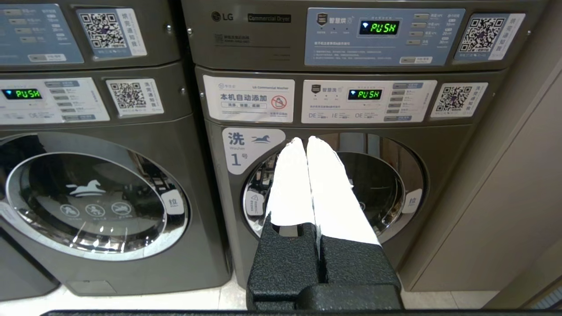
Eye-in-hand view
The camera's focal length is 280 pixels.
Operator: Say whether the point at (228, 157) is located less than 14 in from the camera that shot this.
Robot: no
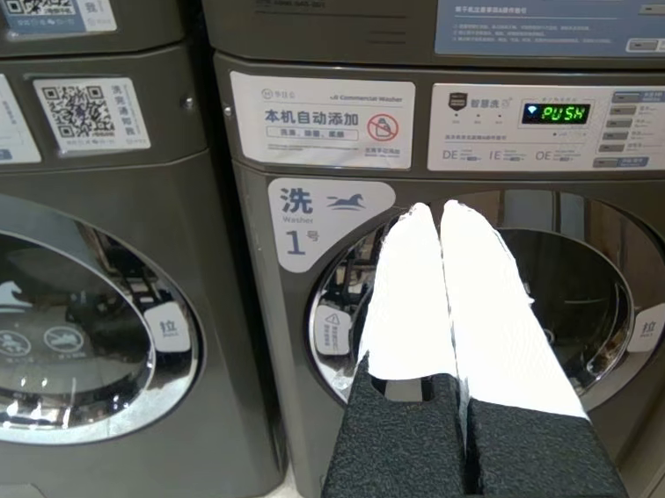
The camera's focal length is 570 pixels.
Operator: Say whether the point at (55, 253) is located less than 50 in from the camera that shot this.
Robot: yes
